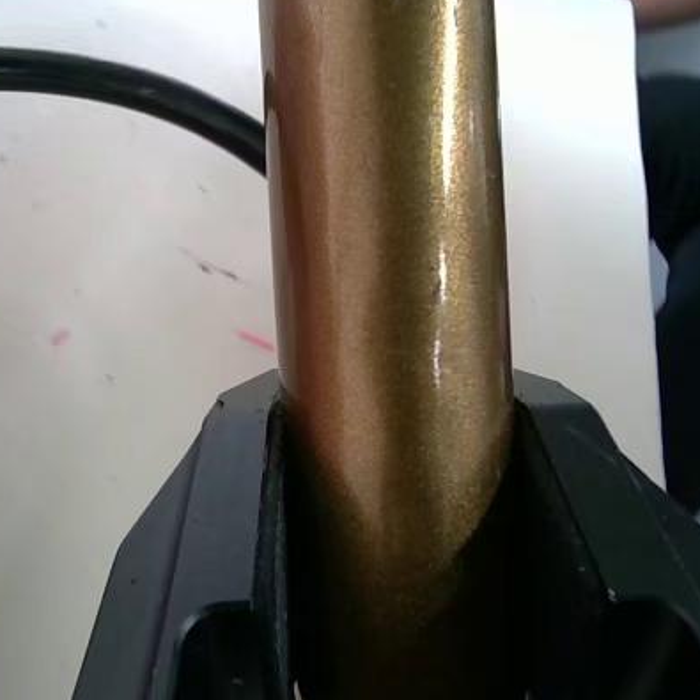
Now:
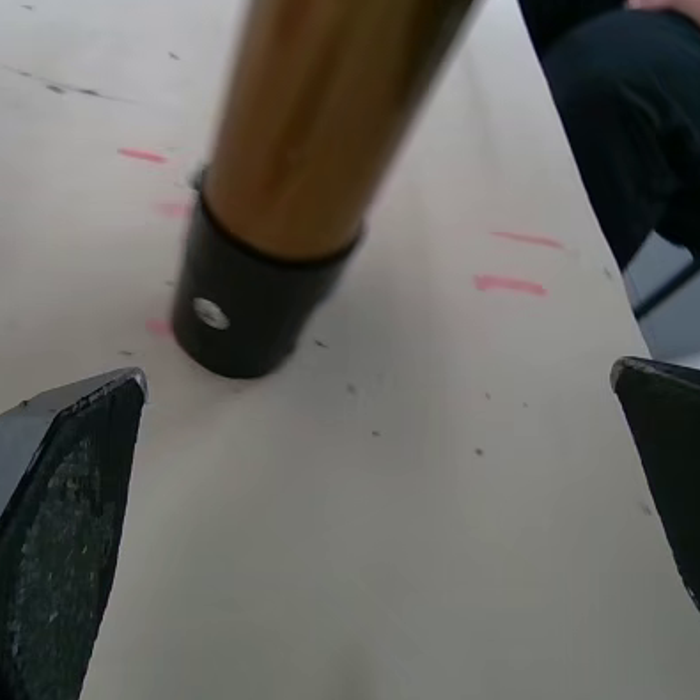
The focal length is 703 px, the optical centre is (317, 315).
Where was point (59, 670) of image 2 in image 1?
on the gripper
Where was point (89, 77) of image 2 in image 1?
[233, 260]
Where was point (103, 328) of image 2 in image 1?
hidden
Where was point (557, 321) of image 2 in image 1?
hidden
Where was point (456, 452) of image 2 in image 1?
hidden
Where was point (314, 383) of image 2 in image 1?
hidden
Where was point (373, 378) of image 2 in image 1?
hidden
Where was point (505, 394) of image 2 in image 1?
hidden
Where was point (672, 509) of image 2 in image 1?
on the gripper
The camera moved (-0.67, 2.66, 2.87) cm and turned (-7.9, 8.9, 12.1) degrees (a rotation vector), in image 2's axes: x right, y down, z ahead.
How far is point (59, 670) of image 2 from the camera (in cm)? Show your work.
Match in image 1: it moves with the camera, so can't triangulate
Depth ≈ 6.9 cm
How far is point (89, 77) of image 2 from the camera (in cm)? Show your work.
Match in image 1: (233, 260)
Lens distortion: small
With the camera's turn undone = (233, 260) rotated by (7.9, -8.9, -12.1) degrees = (96, 190)
Parallax in y = 190 − 77 = 113 px
Pixels from centre = 190 − 315 = -125 px
Depth = (focal length × move down − pixels from centre × move ahead) ÷ parallax = (703 × 2.66 − (-125) × 2.87) ÷ 113 = (1869.98 − (-358.75)) ÷ 113 = 2228.73 ÷ 113 = 19.7 cm
